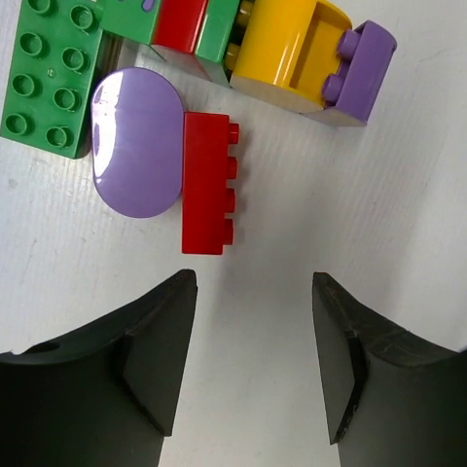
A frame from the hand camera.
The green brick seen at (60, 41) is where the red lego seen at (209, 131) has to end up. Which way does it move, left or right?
left
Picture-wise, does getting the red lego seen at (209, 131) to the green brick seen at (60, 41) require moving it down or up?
up
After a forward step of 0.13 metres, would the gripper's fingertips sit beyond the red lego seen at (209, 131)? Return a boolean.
True
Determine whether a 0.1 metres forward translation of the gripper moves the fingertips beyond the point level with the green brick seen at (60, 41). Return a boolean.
True
